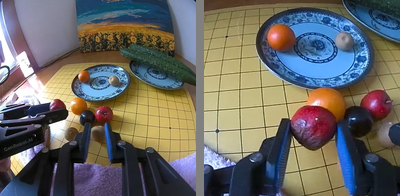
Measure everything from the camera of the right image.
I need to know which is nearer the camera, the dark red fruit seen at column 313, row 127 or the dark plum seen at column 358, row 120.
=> The dark red fruit
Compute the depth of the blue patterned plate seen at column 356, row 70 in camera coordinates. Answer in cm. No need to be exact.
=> 20 cm
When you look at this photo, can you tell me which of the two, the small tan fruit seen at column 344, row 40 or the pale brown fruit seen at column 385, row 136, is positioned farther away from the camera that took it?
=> The small tan fruit
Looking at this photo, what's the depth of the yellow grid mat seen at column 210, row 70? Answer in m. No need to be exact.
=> 0.18 m
